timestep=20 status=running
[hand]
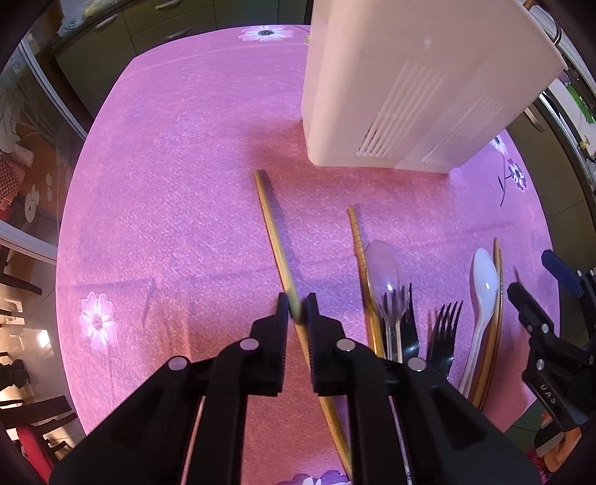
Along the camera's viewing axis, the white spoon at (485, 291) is 14 cm out.
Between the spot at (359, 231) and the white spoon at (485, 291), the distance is 12 cm.
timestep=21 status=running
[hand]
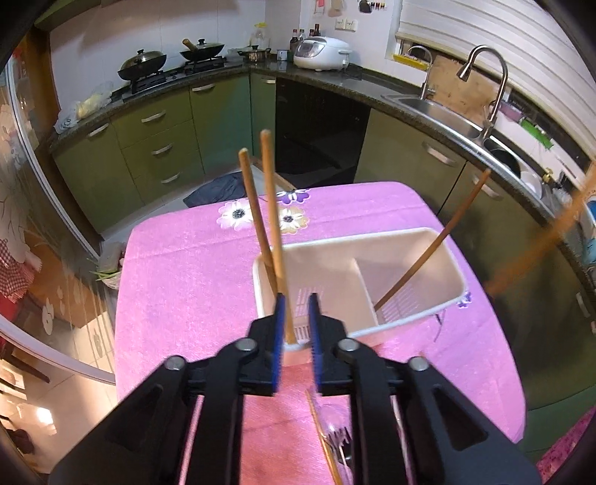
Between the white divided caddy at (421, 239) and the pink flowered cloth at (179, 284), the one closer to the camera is the white divided caddy.
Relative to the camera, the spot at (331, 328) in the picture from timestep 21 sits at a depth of 9 cm.
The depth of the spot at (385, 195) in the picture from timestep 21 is 43 cm.
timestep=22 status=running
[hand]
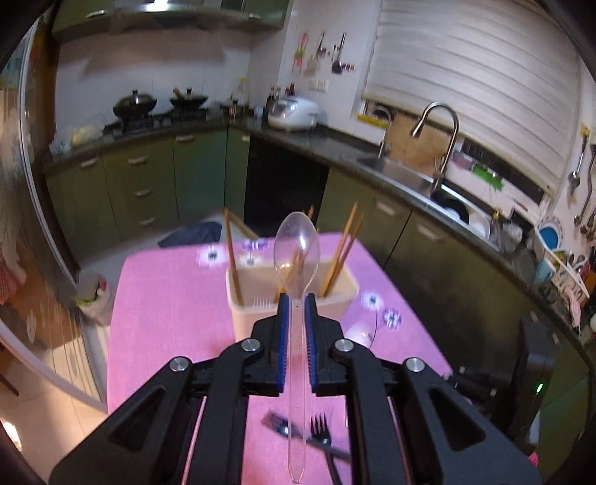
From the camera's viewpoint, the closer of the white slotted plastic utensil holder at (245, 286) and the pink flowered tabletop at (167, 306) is the white slotted plastic utensil holder.
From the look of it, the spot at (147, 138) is 103 cm from the camera.
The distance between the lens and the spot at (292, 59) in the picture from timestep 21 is 125 cm.
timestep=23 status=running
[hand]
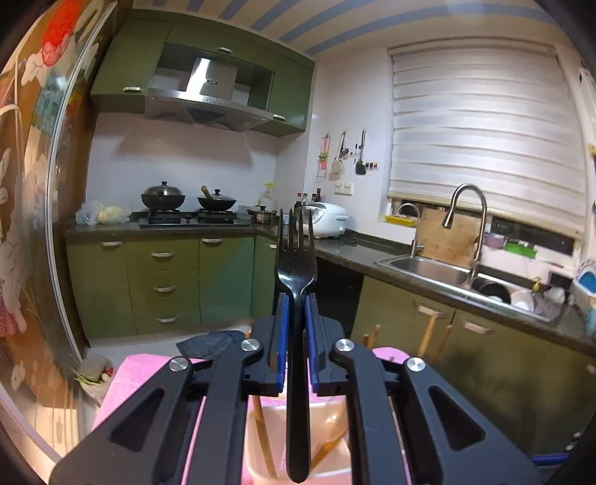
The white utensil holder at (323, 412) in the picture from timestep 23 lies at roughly 14 cm from the camera.
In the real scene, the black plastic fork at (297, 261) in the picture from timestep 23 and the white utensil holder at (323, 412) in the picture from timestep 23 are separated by 12 cm, point to point.
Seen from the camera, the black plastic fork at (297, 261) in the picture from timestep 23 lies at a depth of 14 cm.
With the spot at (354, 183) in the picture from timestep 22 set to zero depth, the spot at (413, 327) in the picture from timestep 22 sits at -49 cm.
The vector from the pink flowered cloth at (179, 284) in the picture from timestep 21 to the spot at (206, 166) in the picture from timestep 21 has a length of 136 cm.
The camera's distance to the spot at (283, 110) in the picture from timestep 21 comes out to 110 cm.
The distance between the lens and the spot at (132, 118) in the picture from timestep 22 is 105 cm.
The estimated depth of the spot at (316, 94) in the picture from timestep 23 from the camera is 172 cm.
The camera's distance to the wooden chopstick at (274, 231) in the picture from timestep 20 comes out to 14 cm.
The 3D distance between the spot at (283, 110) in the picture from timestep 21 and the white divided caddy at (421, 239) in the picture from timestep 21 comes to 119 cm.
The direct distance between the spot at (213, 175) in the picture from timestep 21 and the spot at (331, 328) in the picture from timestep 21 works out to 165 cm.
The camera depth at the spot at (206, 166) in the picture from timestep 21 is 143 cm.
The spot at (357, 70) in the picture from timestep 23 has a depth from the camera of 145 cm.
